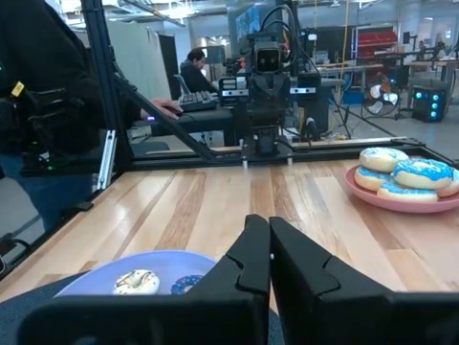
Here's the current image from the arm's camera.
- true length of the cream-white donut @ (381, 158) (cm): 7
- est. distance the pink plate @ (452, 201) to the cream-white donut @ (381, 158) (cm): 12
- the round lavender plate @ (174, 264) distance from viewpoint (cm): 37
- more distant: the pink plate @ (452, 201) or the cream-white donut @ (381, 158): cream-white donut
